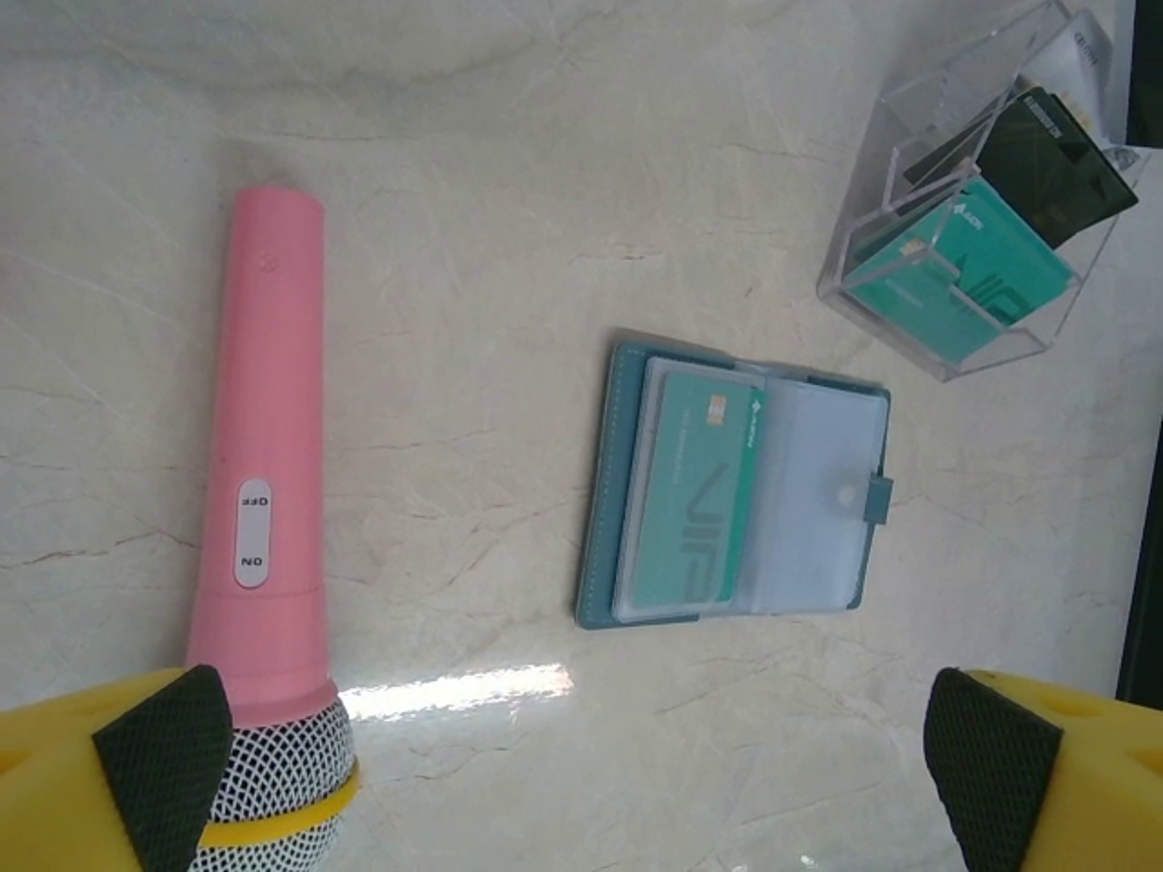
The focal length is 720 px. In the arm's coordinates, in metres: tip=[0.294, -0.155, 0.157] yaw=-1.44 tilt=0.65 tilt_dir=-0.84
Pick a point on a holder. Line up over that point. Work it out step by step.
Holder: at (598, 547)
Going straight down, the gripper lands at: (323, 520)
Gap right in the image ≈ 0.091 m
Gap up in the image ≈ -0.020 m
Image right, in the arm's axes = (cos(yaw), sin(yaw)) = (cos(-1.44), sin(-1.44)) = (0.130, -0.991)
Image up, in the arm's axes = (-sin(yaw), cos(yaw)) = (0.991, 0.130)
Move = gap right × image right + gap up × image up = 0.091 × (0.130, -0.991) + (-0.020) × (0.991, 0.130) = (-0.008, -0.093) m
Goal = tip + move = (0.294, -0.155) + (-0.008, -0.093) = (0.286, -0.248) m
Length of the move = √((-0.008)² + (-0.093)²) = 0.093 m
Already lined up (within 0.02 m)? 0.093 ≥ 0.02, so no
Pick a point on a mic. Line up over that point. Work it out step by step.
Mic: at (275, 455)
Going straight down, the gripper lands at: (323, 520)
Gap right in the image ≈ -0.017 m
Gap up in the image ≈ 0.023 m
Image right, in the arm's axes = (cos(yaw), sin(yaw)) = (cos(-1.44), sin(-1.44)) = (0.130, -0.991)
Image up, in the arm's axes = (-sin(yaw), cos(yaw)) = (0.991, 0.130)
Move = gap right × image right + gap up × image up = -0.017 × (0.130, -0.991) + 0.023 × (0.991, 0.130) = (0.021, 0.020) m
Goal = tip + move = (0.294, -0.155) + (0.021, 0.020) = (0.315, -0.135) m
Length of the move = √(0.021² + 0.020²) = 0.029 m
Already lined up (within 0.02 m)? 0.029 ≥ 0.02, so no
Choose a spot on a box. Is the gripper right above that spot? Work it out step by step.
Box: at (869, 220)
Going straight down, the gripper lands at: (323, 520)
Gap right in the image ≈ 0.222 m
Gap up in the image ≈ 0.103 m
Image right, in the arm's axes = (cos(yaw), sin(yaw)) = (cos(-1.44), sin(-1.44)) = (0.130, -0.991)
Image up, in the arm's axes = (-sin(yaw), cos(yaw)) = (0.991, 0.130)
Move = gap right × image right + gap up × image up = 0.222 × (0.130, -0.991) + 0.103 × (0.991, 0.130) = (0.131, -0.207) m
Goal = tip + move = (0.294, -0.155) + (0.131, -0.207) = (0.425, -0.362) m
Length of the move = √(0.131² + (-0.207)²) = 0.245 m
Lined up (within 0.02 m)? 0.245 ≥ 0.02, so no
